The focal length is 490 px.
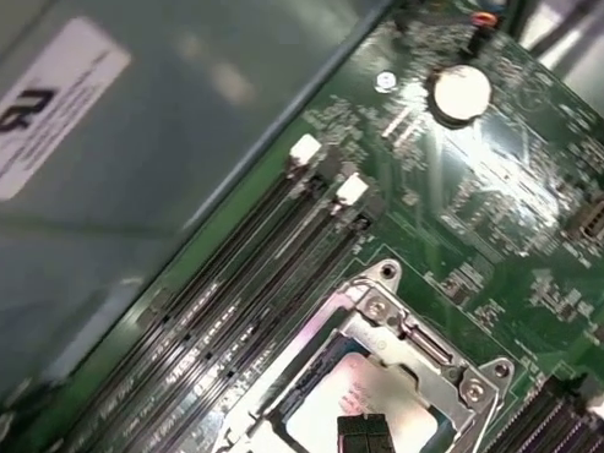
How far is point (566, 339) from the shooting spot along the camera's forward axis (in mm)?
172

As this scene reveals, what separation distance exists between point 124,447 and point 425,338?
0.12 meters

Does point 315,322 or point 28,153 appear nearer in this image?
point 28,153

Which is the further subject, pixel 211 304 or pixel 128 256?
pixel 211 304

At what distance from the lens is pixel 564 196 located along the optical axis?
17.4cm

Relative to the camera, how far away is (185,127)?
0.383ft

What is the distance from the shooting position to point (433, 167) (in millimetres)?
178

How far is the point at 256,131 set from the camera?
165mm

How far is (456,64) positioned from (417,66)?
0.047ft

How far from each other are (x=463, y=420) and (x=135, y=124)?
145 millimetres

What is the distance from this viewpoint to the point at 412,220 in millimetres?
177

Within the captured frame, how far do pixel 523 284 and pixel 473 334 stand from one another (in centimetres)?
2.6

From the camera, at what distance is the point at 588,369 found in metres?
0.17

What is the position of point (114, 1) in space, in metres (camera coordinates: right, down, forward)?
(-0.025, -0.031, 0.069)

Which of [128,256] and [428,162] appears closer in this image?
[128,256]

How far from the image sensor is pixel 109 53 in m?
0.07

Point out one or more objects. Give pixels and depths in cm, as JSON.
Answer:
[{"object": "cpu", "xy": [351, 388], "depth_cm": 16.8}, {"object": "coin battery", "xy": [461, 92], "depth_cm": 17.2}]

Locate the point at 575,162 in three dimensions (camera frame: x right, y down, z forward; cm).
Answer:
(10.2, -2.4, 17.4)
